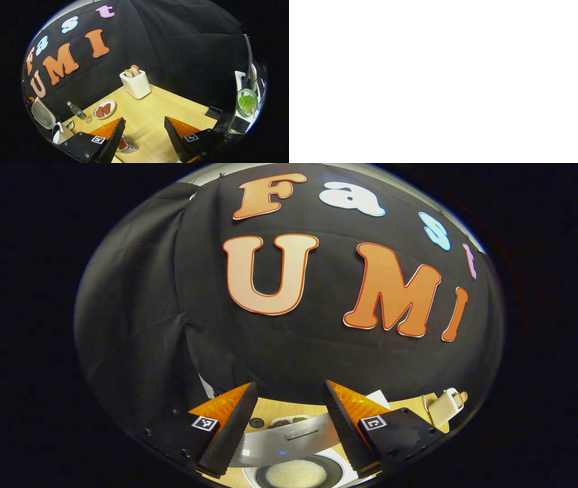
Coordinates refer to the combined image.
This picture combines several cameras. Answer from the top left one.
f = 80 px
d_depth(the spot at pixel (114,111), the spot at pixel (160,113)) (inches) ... 4.4
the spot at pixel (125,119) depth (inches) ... 14.9
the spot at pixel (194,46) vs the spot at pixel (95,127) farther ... spot at pixel (194,46)
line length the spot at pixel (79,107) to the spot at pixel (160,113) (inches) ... 31.6
